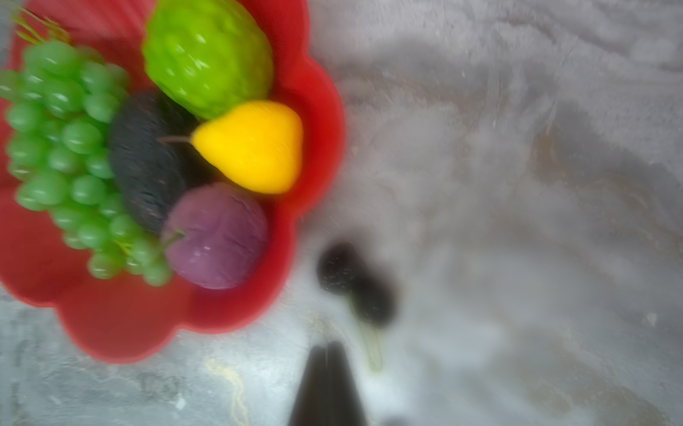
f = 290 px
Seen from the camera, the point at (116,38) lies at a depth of 20.4 centimeters.
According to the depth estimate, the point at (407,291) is 19.9 centimeters from the camera.
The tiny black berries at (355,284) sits 18.4 centimeters from the camera.
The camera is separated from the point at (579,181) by 19.0 centimeters.
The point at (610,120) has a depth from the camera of 18.8 centimeters.
